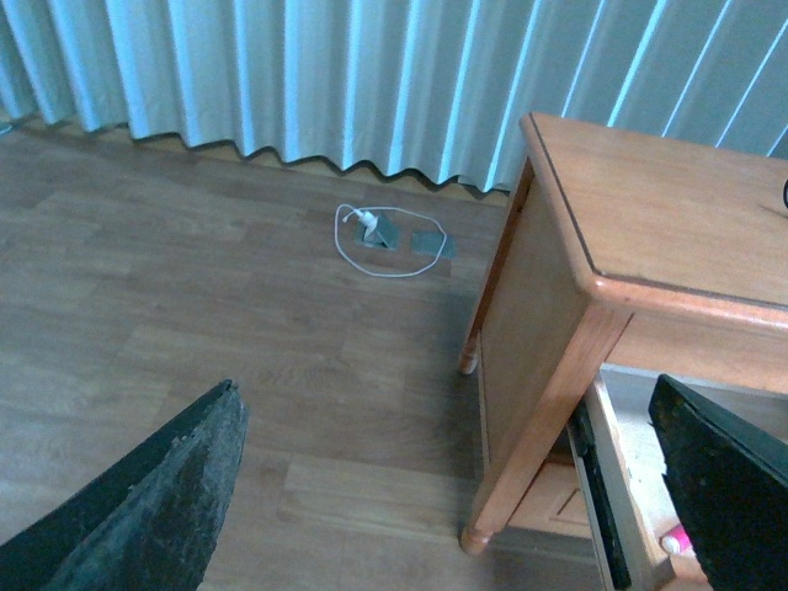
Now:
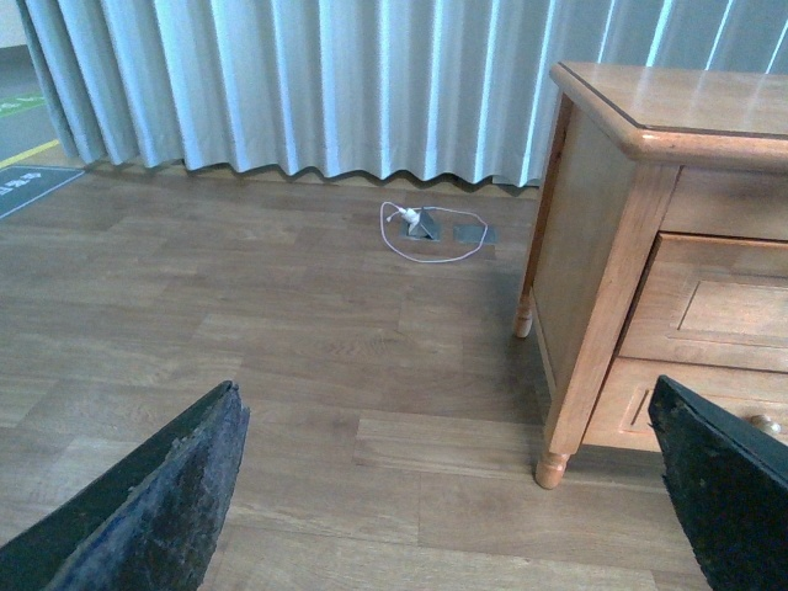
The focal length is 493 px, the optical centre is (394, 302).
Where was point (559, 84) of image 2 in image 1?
[526, 144]
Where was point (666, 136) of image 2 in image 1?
[621, 286]
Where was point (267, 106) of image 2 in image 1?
[223, 79]
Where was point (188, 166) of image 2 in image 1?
[133, 134]
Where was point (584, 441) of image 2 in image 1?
[509, 523]
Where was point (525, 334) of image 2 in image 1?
[469, 372]
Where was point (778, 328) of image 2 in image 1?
hidden
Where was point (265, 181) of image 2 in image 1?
[218, 159]
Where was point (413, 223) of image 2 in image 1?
[369, 228]
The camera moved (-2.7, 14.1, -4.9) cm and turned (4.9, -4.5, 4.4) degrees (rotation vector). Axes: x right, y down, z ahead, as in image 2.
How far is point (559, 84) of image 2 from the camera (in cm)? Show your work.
In image 1: (526, 144)
Lens distortion: small
With the camera's turn undone = (526, 144) rotated by (-4.9, 4.5, -4.4) degrees = (554, 175)
Parallax in y = 175 - 84 = 91 px
Pixels from centre = 175 - 302 = -127 px
Depth = (focal length × move down - pixels from centre × move ahead) / parallax = (493 × 14.1 - (-127) × (-4.9)) / 91 = (6951.3 - 622.3) / 91 = 6329 / 91 = 69.5 cm
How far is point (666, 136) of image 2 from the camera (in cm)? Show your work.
In image 1: (621, 286)
Lens distortion: small
With the camera's turn undone = (621, 286) rotated by (-4.9, 4.5, -4.4) degrees = (669, 309)
Parallax in y = 309 - 136 = 173 px
Pixels from centre = 309 - 302 = 7 px
Depth = (focal length × move down - pixels from centre × move ahead) / parallax = (493 × 14.1 - 7 × (-4.9)) / 173 = (6951.3 - (-34.3)) / 173 = 6985.6 / 173 = 40.4 cm
